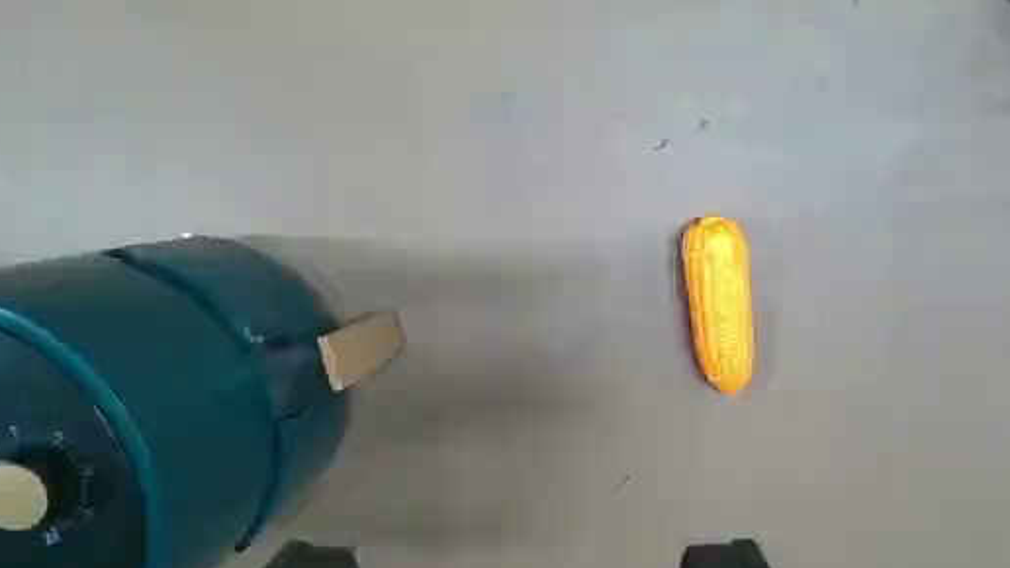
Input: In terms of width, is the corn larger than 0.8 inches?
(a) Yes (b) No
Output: (a)
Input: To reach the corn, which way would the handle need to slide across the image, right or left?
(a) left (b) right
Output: (b)
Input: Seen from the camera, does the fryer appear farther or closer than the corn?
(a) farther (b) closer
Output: (b)
